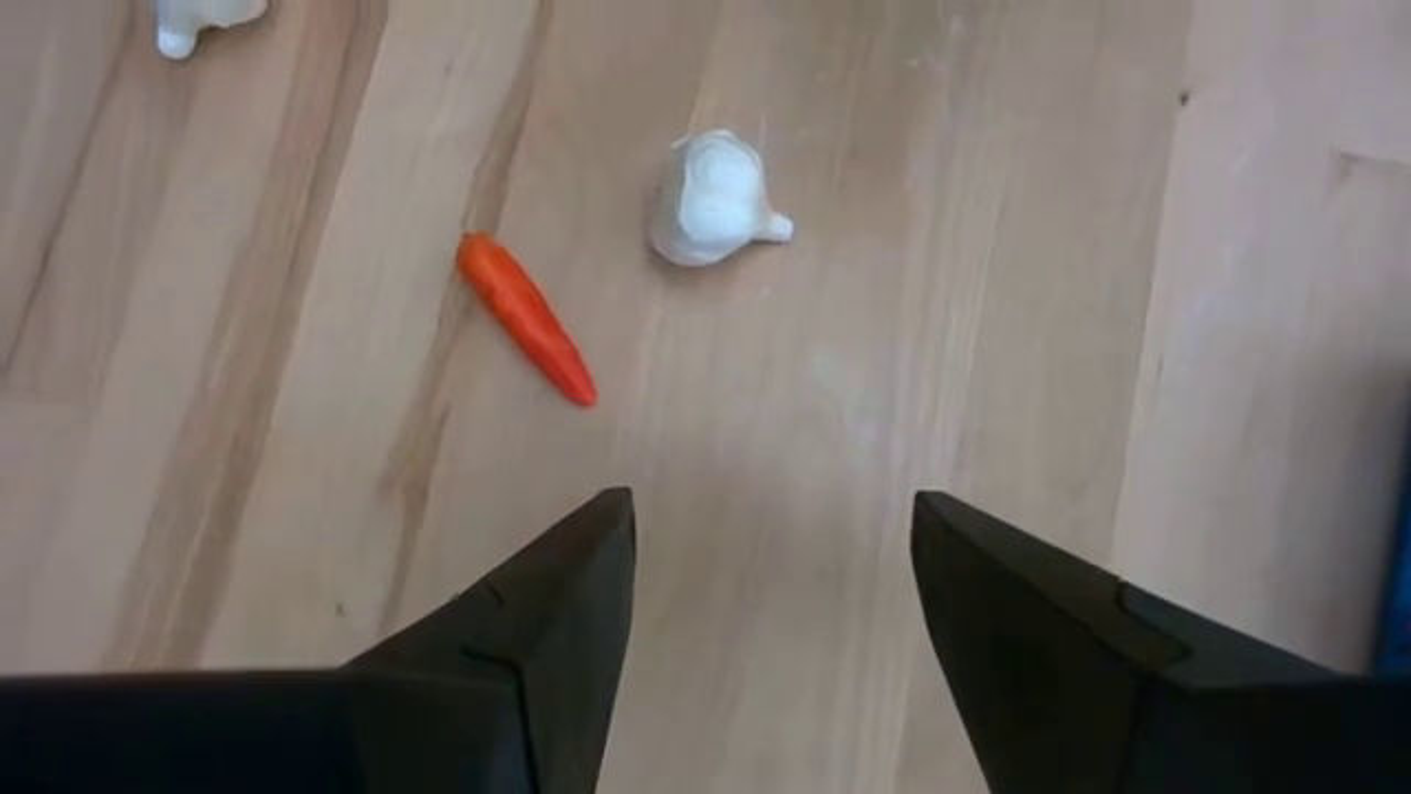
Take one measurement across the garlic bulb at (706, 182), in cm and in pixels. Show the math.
True size: about 3.0 cm
Endpoints: (693, 139), (728, 255)
Apparent size = sqrt((728 - 693)^2 + (255 - 139)^2) = 121 px
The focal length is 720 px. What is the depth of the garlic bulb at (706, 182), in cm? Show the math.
Depth = focal length * true size / apparent size = 720 * 3.0 / 121 = 17.9 cm
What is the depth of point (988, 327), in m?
0.20
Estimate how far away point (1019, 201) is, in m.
0.21
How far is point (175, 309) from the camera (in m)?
0.20
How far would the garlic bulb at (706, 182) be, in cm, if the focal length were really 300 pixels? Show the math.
Depth = focal length * true size / apparent size = 300 * 3.0 / 121 = 7.4 cm
